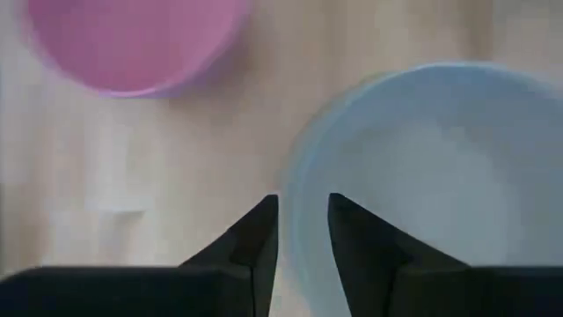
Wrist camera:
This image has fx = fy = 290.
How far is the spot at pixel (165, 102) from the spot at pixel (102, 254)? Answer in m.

0.135 m

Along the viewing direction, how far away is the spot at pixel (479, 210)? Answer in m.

0.209 m

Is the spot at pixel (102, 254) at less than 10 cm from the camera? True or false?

false

